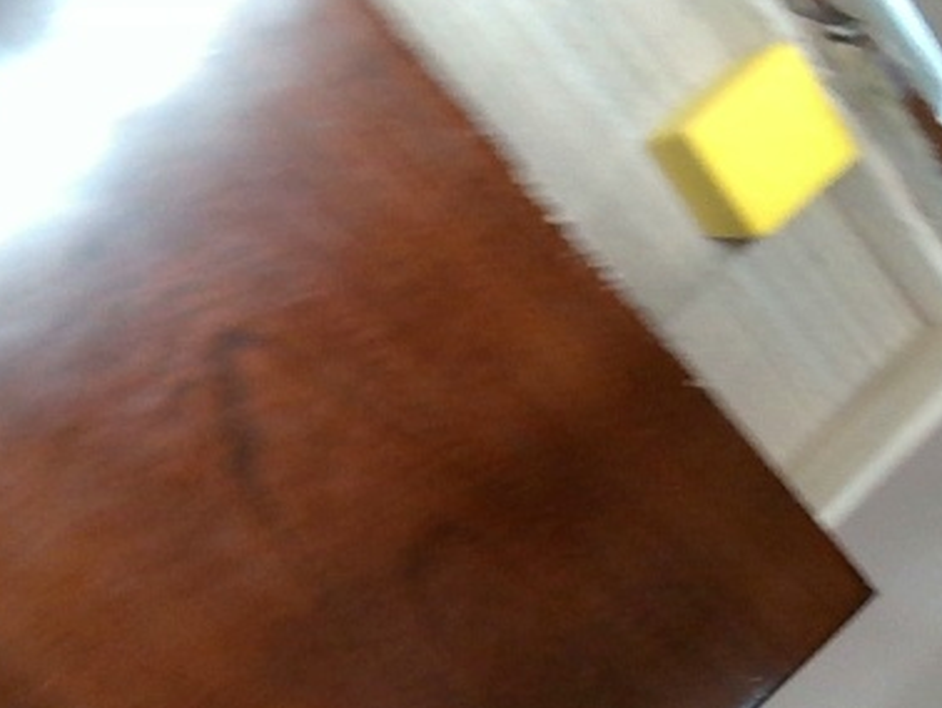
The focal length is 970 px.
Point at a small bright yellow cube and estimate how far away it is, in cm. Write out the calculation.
Pixel: (748, 150)
Edge pixels: (715, 85), (798, 209)
Size in pixels = sqrt((798 - 715)^2 + (209 - 85)^2) = 149 px
Actual size ≈ 5.5 cm
Distance from the camera = focal length * actual size / size in pixels = 970 * 5.5 / 149 = 35.8 cm
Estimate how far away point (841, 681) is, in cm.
61.5
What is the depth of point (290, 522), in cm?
30.7
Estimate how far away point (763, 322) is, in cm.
41.7
